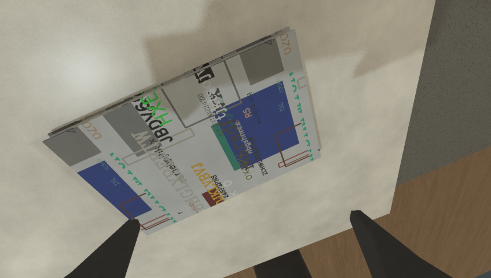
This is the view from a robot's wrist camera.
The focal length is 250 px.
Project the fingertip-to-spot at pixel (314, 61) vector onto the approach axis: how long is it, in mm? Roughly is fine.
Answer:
98 millimetres.
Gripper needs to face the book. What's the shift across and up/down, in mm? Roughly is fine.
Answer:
Left by 32 millimetres and up by 9 millimetres.
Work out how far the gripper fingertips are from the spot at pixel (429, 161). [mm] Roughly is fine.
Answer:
280 millimetres.
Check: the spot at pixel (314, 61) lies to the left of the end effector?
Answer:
No.
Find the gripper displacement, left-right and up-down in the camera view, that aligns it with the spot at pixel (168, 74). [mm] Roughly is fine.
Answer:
Left by 48 millimetres and up by 52 millimetres.
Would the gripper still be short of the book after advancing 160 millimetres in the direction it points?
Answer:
No.
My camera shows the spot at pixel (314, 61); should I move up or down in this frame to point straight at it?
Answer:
Up.
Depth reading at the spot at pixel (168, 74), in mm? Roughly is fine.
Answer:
163 millimetres.
